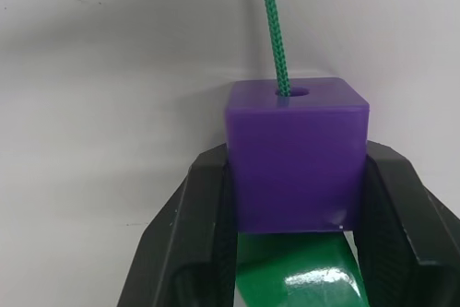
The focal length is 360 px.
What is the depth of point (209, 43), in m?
0.101
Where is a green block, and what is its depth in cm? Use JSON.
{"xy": [300, 280], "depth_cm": 8.7}
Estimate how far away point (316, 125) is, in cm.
7.3
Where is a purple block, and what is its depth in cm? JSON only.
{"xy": [298, 147], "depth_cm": 7.5}
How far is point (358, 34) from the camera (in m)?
0.100
